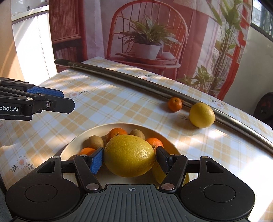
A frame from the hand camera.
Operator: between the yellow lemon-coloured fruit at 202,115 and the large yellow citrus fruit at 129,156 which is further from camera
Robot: The yellow lemon-coloured fruit
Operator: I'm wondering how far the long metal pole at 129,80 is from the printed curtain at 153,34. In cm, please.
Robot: 37.4 centimetres
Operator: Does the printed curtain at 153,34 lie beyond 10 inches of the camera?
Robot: Yes
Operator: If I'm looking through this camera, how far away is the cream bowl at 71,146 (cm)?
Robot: 18.6 centimetres
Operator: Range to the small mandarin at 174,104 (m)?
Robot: 0.283 metres
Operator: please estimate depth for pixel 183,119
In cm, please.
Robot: 27.9 centimetres
